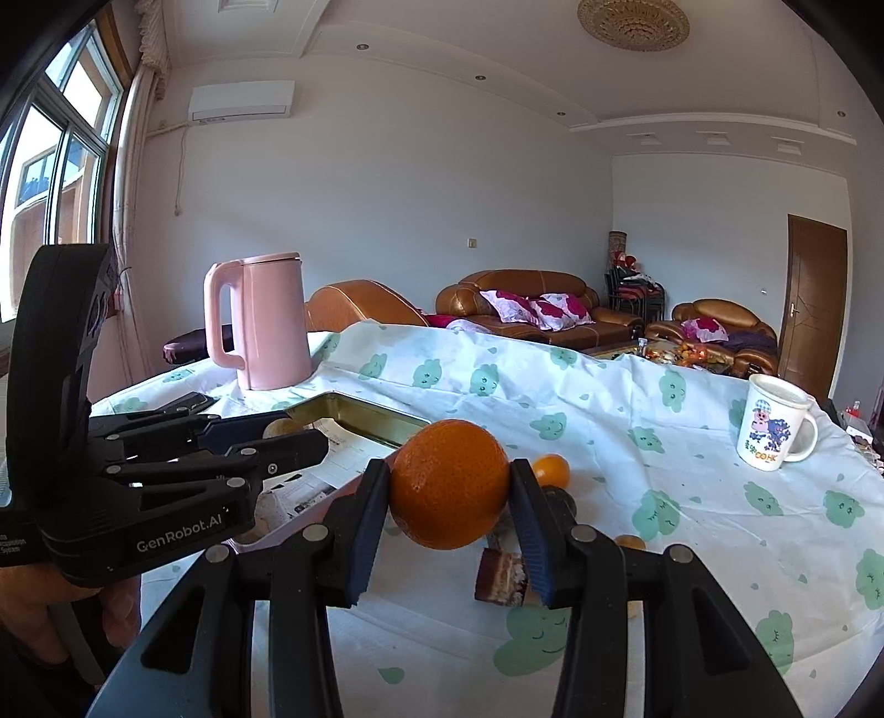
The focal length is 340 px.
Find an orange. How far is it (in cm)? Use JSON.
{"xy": [450, 484], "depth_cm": 10.1}
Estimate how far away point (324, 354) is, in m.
0.597
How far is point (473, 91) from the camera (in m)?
2.441
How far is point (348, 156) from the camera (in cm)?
214.5
